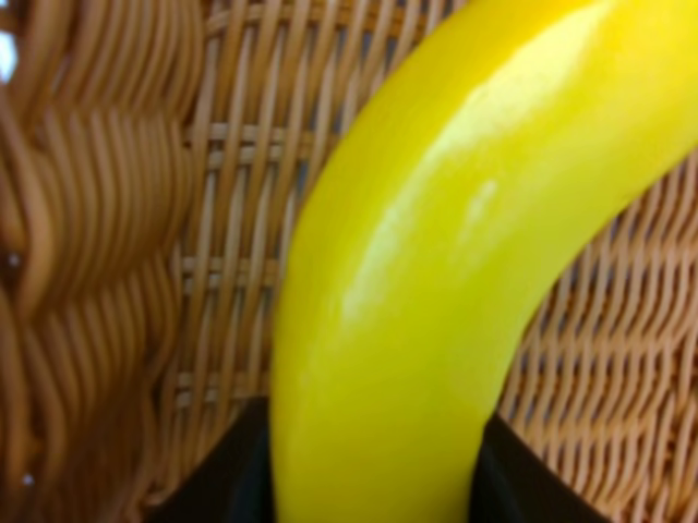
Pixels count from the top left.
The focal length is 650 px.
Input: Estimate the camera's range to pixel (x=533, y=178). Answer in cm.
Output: About 7.8 cm from the camera.
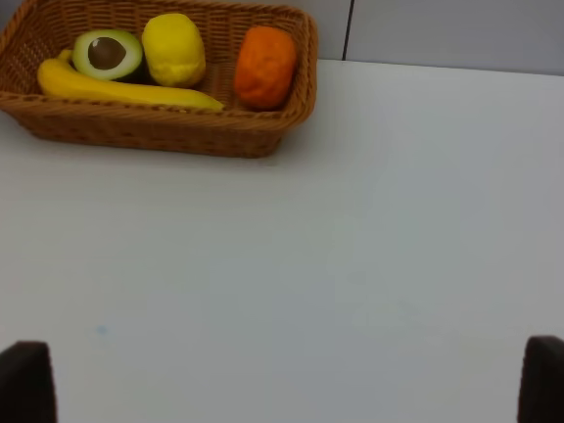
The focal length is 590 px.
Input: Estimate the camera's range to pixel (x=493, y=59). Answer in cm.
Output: About 67.4 cm from the camera.
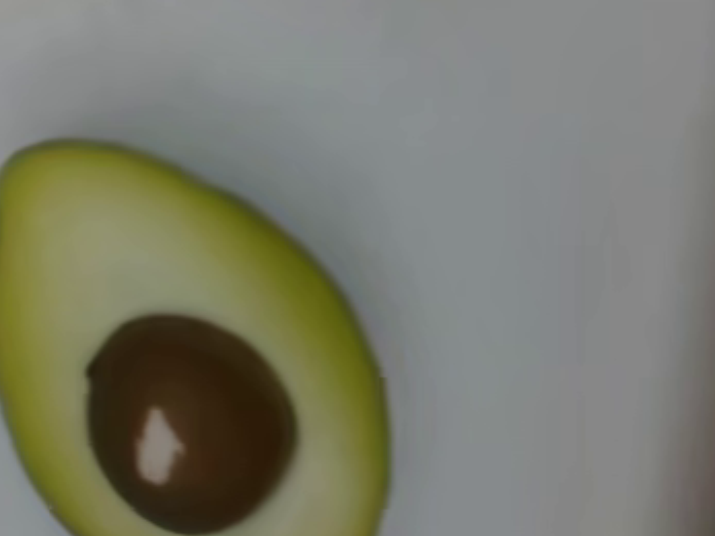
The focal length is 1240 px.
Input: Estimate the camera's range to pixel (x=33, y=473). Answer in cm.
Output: About 20.7 cm from the camera.
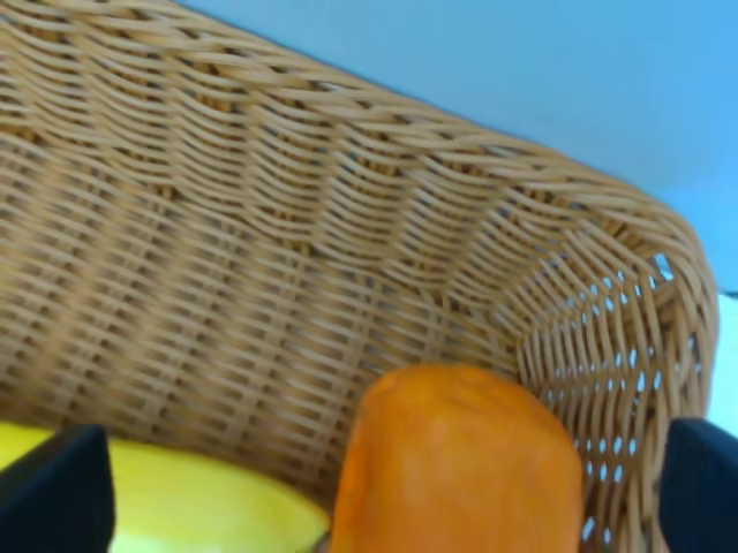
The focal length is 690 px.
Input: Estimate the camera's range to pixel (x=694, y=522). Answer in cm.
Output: About 10.6 cm from the camera.
